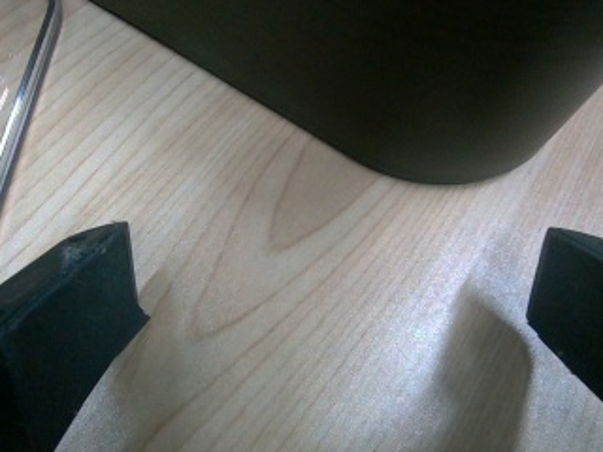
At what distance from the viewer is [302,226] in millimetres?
107

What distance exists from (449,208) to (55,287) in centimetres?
9.4

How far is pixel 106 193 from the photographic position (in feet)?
0.354

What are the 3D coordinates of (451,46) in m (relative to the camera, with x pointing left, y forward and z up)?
(-0.027, 0.074, 0.033)

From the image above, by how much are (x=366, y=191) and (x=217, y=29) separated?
0.059 metres

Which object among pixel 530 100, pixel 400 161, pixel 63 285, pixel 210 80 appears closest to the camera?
pixel 63 285

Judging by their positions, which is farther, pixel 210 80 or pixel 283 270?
pixel 210 80

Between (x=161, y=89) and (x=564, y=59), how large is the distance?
0.104m

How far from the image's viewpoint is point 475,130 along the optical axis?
0.093 m

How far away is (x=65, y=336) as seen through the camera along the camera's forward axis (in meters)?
0.063

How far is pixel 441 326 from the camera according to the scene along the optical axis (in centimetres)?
9.8

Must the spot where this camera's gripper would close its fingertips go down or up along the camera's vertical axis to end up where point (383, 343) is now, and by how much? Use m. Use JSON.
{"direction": "down", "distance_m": 0.020}

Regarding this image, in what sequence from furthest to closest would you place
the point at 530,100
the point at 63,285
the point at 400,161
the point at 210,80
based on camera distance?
the point at 210,80
the point at 400,161
the point at 530,100
the point at 63,285

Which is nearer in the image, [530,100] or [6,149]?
[530,100]

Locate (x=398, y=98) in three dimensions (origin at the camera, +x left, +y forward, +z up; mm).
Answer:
(-21, 90, 28)

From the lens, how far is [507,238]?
11.0 centimetres

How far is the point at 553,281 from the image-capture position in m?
0.080

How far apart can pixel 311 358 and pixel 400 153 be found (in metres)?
0.055

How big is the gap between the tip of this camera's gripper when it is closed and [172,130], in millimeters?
57

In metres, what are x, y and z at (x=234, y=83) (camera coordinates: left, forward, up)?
(0.020, 0.123, 0.043)

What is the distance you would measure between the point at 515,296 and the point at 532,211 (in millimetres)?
27

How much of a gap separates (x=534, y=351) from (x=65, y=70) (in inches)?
6.04

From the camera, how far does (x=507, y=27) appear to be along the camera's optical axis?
0.069 metres

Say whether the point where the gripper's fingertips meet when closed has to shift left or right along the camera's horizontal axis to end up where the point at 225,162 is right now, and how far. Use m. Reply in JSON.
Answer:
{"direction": "left", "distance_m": 0.029}

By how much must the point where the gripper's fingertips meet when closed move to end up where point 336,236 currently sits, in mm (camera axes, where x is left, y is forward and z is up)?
(-2, -7, 5)

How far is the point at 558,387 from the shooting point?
0.307 ft
